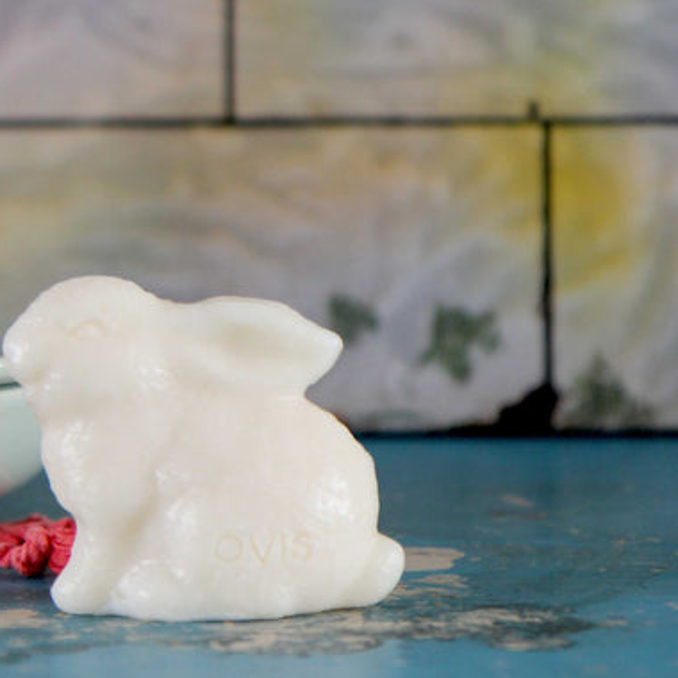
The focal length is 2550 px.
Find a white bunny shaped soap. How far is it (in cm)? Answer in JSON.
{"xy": [197, 455], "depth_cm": 45.4}
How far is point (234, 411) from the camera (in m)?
0.458
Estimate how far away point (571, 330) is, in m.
0.684
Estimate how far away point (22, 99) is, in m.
0.686
